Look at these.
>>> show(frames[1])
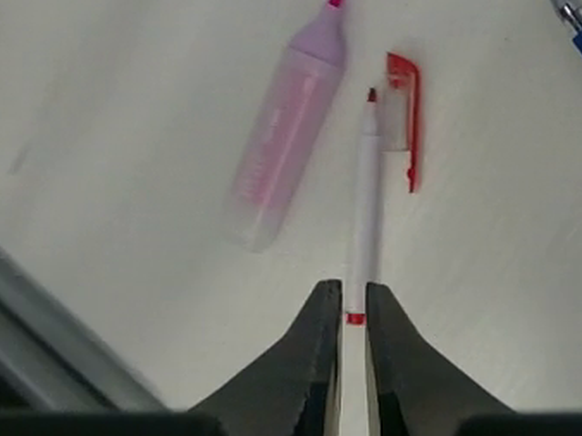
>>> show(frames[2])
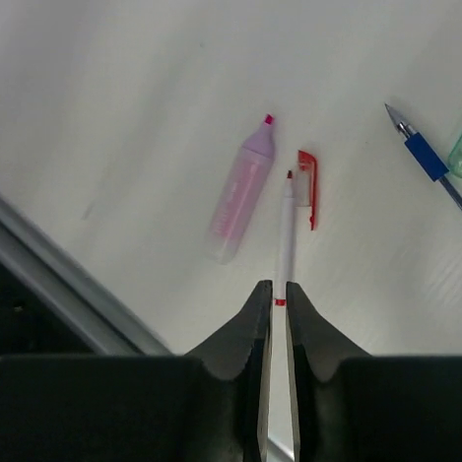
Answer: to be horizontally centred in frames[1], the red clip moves left.
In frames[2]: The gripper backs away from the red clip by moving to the left.
